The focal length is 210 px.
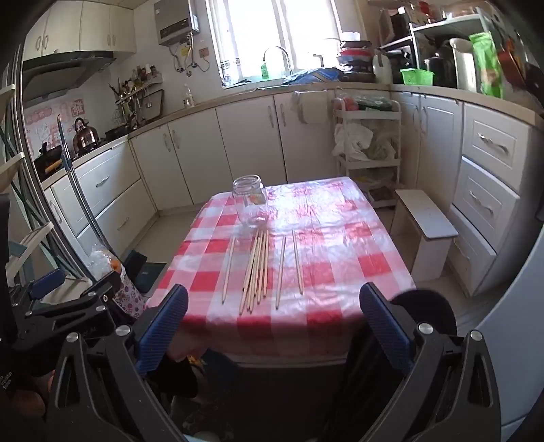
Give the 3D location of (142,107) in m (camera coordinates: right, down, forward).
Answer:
(-1.156, -1.060, 1.352)

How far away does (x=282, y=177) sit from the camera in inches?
54.59

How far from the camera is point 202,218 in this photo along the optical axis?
0.534 m

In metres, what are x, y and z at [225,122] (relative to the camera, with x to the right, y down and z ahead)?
(-0.295, -0.652, 1.156)

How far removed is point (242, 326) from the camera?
30.5cm

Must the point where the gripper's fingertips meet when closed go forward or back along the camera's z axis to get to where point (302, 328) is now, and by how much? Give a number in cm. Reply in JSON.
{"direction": "forward", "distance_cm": 16.8}

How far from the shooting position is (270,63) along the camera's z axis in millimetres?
1328

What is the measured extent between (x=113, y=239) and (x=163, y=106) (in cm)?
121.6

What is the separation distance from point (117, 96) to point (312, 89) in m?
1.735

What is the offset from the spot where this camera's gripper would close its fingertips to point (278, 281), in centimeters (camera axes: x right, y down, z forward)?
(0.8, 5.6, 22.1)

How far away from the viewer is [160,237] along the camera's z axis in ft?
4.000

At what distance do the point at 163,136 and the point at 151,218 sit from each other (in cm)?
64.1

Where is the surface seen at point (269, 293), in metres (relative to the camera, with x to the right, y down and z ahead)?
(-0.007, 0.108, 0.334)

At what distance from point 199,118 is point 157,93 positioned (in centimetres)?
72.0

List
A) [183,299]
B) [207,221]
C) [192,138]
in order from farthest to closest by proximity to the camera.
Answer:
[192,138]
[207,221]
[183,299]

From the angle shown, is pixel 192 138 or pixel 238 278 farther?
pixel 192 138

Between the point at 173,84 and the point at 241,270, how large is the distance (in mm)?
1834

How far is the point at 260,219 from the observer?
50.0 centimetres

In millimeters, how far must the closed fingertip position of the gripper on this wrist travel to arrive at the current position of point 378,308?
65

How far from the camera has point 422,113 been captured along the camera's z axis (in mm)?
697

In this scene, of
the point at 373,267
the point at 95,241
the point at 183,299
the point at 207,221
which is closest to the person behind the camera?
the point at 183,299

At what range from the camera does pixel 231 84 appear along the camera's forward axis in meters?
1.432

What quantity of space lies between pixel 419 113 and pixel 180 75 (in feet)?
5.873

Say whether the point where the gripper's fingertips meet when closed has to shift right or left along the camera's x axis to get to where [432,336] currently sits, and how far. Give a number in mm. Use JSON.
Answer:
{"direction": "right", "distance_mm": 62}

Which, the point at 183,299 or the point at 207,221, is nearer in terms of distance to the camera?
the point at 183,299

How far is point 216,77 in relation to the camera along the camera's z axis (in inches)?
53.55
